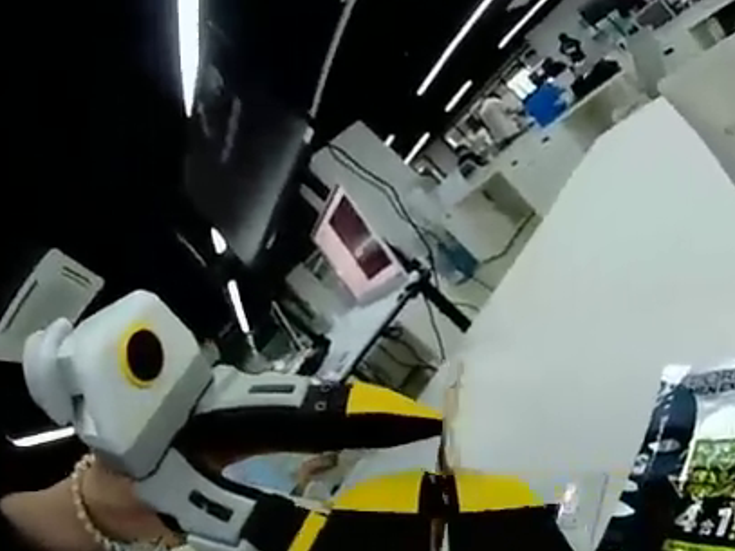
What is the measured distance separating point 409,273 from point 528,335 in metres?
0.318

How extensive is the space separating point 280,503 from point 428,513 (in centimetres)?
7.5

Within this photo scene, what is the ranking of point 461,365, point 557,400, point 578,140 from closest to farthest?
point 557,400 < point 461,365 < point 578,140

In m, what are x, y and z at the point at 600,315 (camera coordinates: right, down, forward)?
(0.246, 0.040, 0.352)

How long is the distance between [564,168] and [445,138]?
3.249m

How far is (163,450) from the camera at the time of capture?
149 millimetres

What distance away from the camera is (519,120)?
4005 mm

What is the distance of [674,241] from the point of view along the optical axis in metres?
0.314

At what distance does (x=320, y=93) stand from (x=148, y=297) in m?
4.269

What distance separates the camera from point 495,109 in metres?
4.131

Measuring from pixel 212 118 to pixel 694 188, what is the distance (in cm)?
89.9

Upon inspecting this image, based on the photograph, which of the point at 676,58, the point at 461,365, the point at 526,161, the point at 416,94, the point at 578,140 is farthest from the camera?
the point at 416,94

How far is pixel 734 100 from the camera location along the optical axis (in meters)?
0.070

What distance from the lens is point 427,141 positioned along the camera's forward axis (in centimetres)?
544.5

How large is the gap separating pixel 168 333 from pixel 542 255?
24.77 inches

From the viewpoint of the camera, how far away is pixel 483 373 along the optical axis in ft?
1.631

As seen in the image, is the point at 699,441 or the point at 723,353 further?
the point at 723,353

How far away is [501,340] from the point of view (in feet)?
1.726

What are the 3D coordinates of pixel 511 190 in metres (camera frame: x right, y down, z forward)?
(1.387, -0.855, 3.499)

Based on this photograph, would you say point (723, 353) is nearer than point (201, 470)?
No

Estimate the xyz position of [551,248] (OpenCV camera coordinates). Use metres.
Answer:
(0.327, -0.053, 0.628)

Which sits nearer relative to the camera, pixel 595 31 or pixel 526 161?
pixel 526 161

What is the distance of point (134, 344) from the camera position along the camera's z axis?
0.472 ft
